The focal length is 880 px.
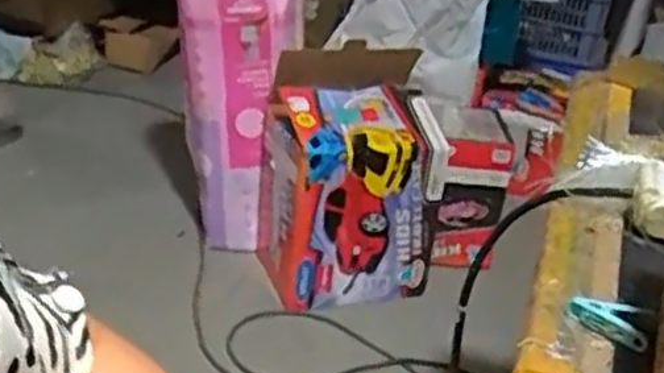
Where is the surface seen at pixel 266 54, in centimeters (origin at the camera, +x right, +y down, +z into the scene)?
(-13.3, -26.9, 180.5)

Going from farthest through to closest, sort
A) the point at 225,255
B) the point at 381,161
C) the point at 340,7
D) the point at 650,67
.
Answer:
1. the point at 340,7
2. the point at 225,255
3. the point at 381,161
4. the point at 650,67

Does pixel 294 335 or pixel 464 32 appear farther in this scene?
pixel 464 32

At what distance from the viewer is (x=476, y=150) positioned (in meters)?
1.92

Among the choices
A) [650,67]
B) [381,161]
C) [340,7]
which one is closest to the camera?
[650,67]

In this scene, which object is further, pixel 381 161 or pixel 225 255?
pixel 225 255

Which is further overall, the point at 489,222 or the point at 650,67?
the point at 489,222

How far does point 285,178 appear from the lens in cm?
173.1

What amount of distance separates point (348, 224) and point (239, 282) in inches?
13.11

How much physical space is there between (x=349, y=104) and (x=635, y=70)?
2.584 ft

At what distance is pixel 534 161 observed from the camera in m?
2.28

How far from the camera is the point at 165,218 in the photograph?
7.627ft

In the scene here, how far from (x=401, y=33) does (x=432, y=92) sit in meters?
0.17

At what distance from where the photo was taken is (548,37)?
8.454ft

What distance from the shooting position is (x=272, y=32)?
1801 millimetres

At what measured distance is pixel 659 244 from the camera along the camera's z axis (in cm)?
65.1

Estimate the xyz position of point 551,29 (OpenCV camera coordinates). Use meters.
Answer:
(0.637, -0.456, 2.554)

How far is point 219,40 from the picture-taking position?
1.76 m

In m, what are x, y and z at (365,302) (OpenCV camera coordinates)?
(0.070, 0.242, 1.834)

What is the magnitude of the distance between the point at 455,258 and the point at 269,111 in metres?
0.55

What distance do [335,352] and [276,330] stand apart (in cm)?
14.4

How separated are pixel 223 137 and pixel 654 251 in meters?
1.30

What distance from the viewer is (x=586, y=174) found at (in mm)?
752
